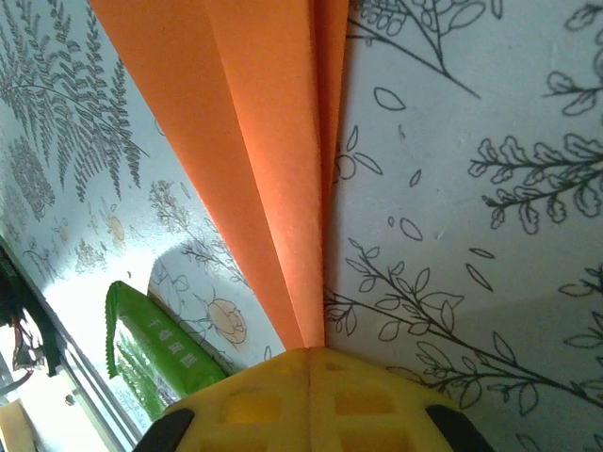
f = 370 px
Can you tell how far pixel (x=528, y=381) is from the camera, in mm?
62
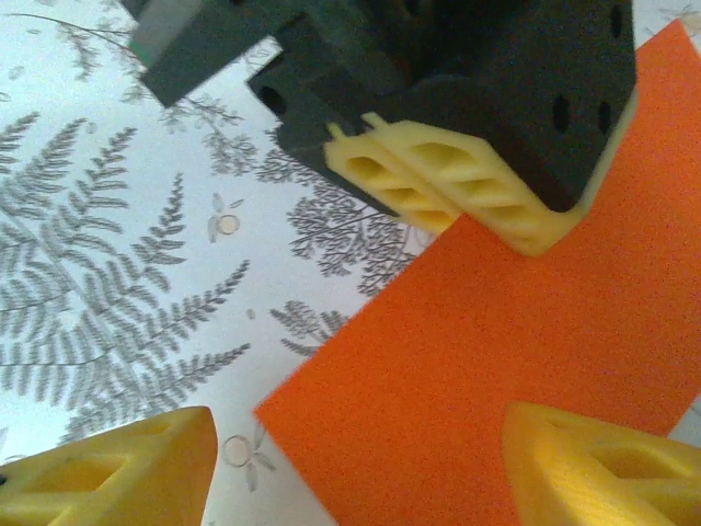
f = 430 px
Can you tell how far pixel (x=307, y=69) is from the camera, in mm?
65
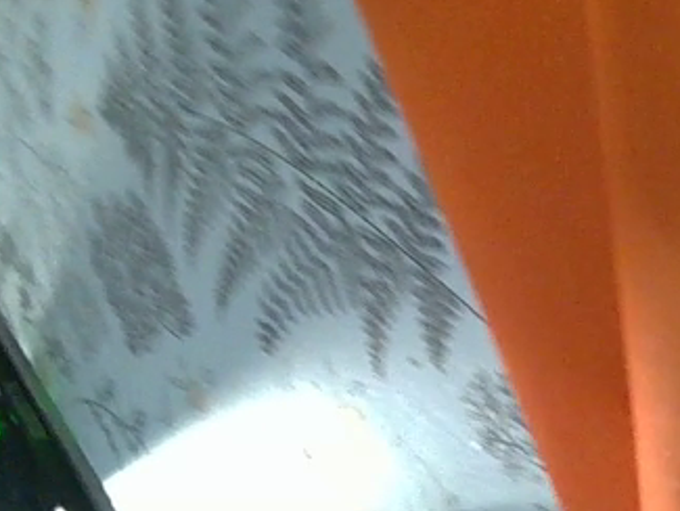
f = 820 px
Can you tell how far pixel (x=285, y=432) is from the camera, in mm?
197
